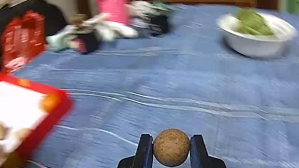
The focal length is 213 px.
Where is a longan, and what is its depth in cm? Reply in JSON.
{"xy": [171, 148], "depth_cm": 11.2}
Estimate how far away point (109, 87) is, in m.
0.329
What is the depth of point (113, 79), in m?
0.347
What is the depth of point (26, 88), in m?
0.327
